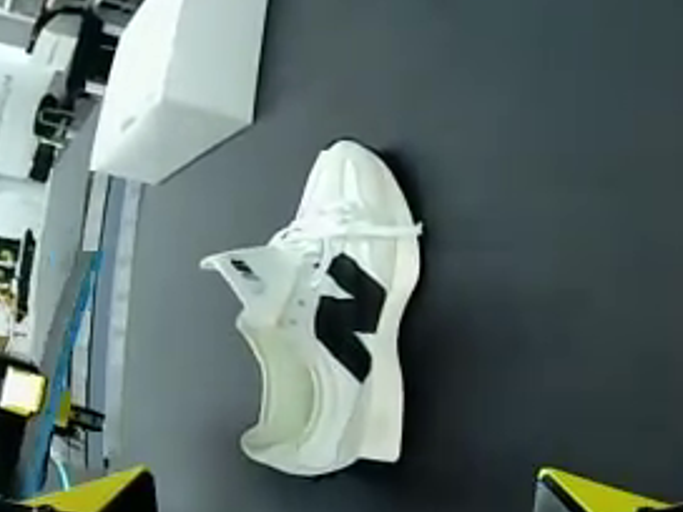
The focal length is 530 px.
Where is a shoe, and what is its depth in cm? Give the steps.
Position in the image: (325, 294)
Endpoints: (239, 329), (413, 290)
Size in the image = √((413 - 239)² + (329 - 290)²) = 178 px
Real size ≈ 14.5 cm
Distance = focal length × real size / size in the image = 530 × 14.5 / 178 = 43.2 cm
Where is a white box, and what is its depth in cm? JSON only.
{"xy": [179, 94], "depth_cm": 62.0}
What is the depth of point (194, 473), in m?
0.727
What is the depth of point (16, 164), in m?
3.891
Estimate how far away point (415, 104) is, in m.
0.464
